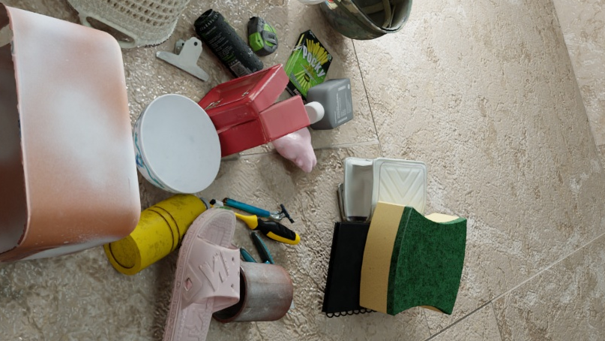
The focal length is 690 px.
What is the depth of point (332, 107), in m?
1.278
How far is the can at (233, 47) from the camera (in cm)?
116.6
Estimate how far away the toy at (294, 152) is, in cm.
123.6
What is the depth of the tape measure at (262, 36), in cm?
126.2
